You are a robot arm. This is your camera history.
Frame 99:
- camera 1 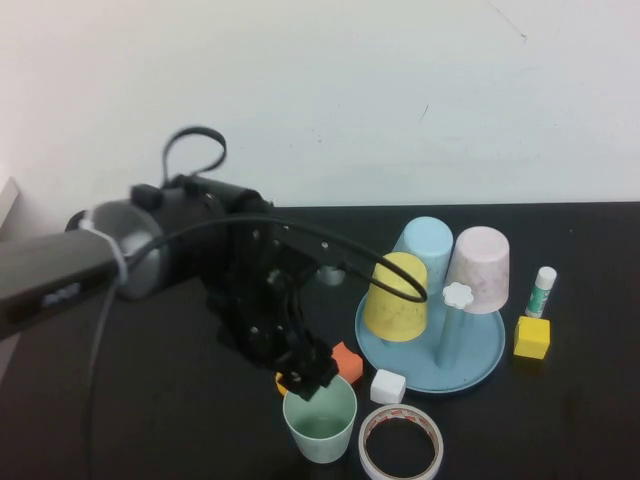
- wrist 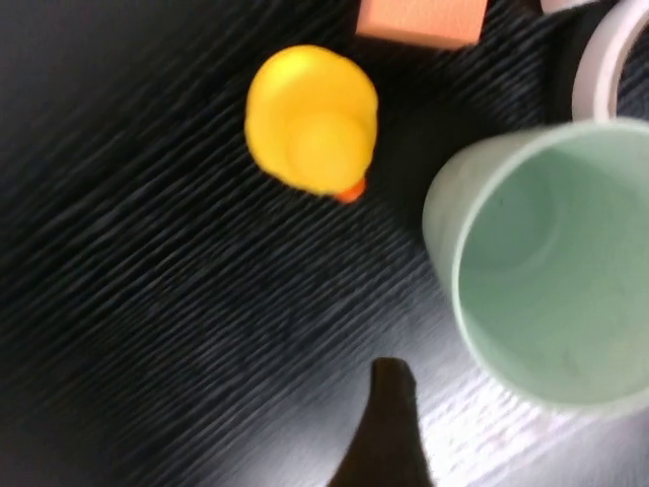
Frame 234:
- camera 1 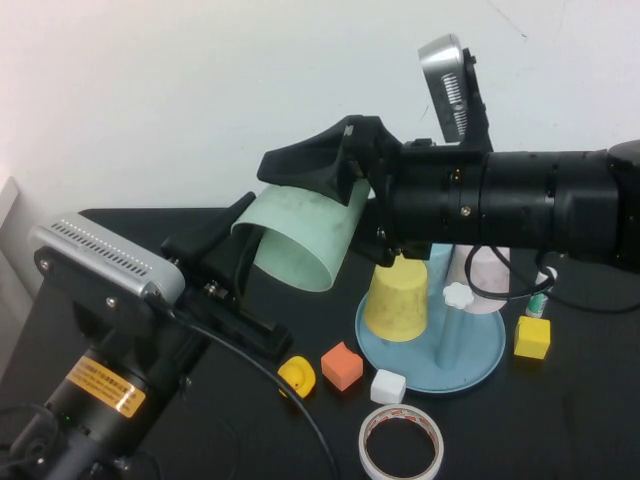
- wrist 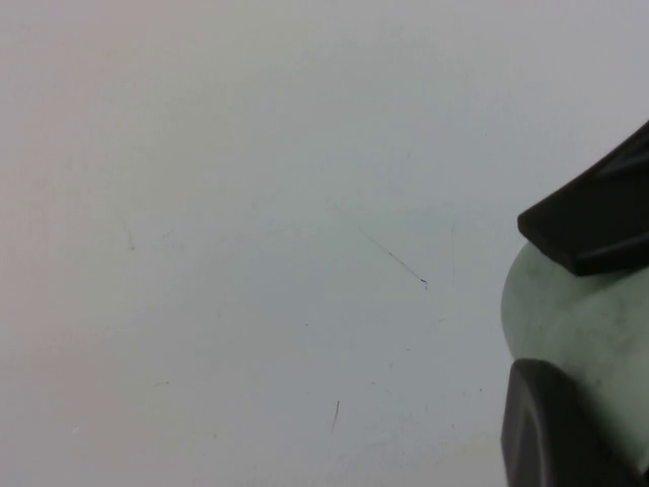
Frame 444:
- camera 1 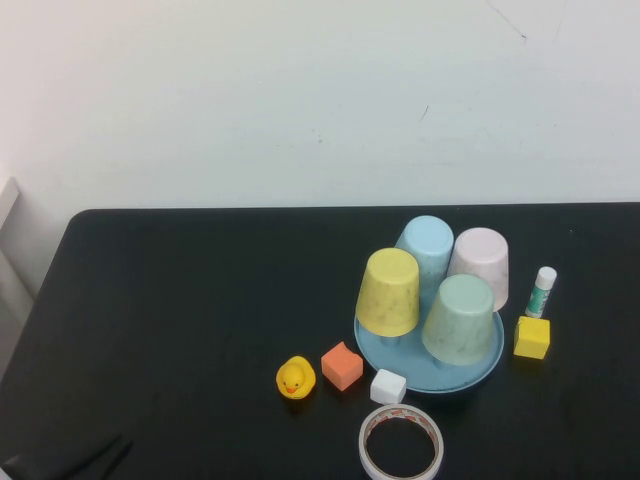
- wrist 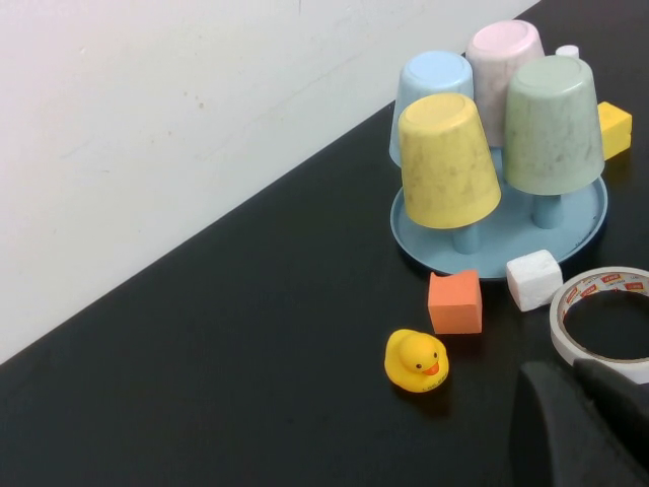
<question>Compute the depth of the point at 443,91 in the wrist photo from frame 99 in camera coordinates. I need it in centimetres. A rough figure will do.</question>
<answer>25 cm</answer>
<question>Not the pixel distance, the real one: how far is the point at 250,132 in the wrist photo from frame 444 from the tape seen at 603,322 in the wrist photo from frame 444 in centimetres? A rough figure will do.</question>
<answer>43 cm</answer>
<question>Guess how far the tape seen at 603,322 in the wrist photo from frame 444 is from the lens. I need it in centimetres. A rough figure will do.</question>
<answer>48 cm</answer>
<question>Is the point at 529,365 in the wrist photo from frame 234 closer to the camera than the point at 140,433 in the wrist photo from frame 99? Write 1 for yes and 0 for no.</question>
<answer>1</answer>
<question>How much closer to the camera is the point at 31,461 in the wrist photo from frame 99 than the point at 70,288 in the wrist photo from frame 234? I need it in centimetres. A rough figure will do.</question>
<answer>21 cm</answer>
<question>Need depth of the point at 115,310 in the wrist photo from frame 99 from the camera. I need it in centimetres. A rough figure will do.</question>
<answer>26 cm</answer>
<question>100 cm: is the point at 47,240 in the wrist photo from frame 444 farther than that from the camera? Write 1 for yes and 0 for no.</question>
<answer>0</answer>
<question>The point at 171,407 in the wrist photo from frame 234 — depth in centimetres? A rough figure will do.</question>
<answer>52 cm</answer>
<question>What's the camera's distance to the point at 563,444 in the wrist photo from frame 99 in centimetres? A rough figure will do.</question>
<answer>29 cm</answer>
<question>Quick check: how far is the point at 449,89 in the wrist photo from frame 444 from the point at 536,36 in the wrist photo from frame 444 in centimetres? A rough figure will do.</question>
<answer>9 cm</answer>
